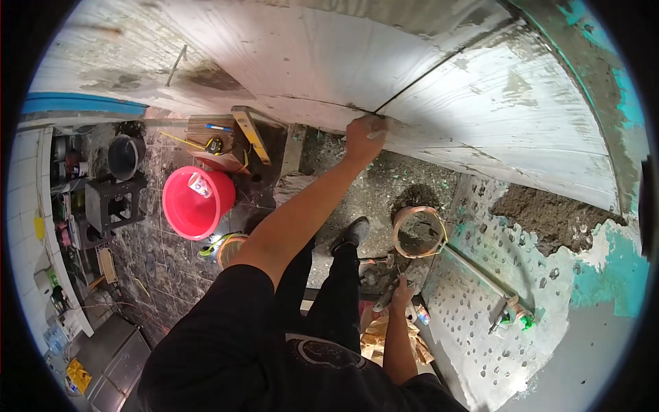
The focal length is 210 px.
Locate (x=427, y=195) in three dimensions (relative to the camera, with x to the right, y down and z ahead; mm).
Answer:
(571, -80, 1168)

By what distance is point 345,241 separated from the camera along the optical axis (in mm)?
1086

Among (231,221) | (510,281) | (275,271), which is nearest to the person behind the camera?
(275,271)

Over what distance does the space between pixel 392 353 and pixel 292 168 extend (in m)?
0.819

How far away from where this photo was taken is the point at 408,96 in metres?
0.246

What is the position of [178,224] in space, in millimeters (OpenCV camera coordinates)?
(-772, 81, 863)

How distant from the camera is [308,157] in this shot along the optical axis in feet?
3.497

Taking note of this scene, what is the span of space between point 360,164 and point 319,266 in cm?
95.6

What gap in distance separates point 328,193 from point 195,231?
0.935m

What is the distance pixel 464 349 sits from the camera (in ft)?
2.403

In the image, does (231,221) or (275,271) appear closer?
(275,271)

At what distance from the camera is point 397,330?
0.461 metres

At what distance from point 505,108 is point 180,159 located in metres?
1.504

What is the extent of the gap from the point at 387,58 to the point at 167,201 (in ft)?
3.655

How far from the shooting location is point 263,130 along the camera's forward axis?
3.422 ft

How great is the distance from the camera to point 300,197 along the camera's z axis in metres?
0.319

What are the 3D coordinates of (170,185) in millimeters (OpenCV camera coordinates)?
(-819, -118, 850)

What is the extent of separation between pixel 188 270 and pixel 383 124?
1572 mm

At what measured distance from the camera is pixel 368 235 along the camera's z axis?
1.177 metres

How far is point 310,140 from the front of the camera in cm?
102.8

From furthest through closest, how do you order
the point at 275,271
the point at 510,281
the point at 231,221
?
the point at 231,221, the point at 510,281, the point at 275,271
